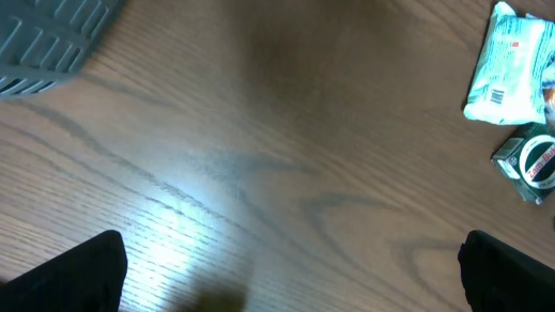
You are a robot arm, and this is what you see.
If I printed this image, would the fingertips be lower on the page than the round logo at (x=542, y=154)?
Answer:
Yes.
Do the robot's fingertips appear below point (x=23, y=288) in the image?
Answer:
No.
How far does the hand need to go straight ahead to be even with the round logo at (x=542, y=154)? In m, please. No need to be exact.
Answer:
Estimated 0.24 m.
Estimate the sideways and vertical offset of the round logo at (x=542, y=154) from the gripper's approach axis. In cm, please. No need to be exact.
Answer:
You'd move 26 cm right and 11 cm down.
